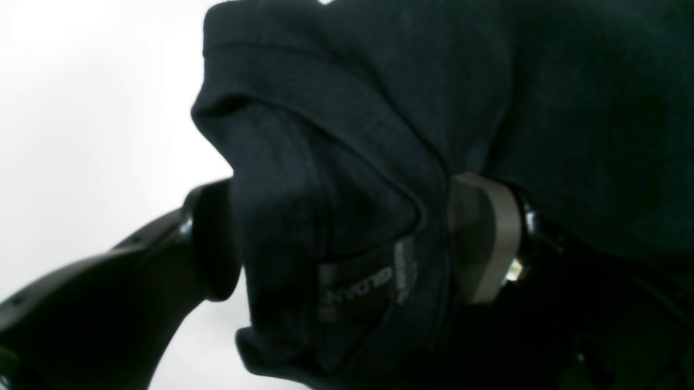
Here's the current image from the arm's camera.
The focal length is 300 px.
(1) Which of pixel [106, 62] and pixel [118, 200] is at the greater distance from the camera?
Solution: I'd go with pixel [118, 200].
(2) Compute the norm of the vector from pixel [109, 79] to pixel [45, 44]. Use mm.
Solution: Just about 42 mm.
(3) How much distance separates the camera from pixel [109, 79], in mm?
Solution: The depth is 159 mm.
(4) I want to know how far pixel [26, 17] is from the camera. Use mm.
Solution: The depth is 156 mm.
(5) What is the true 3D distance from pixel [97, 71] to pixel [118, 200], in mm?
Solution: Best guess: 74 mm.
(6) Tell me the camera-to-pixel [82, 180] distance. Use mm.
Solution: Somewhere near 180 mm.
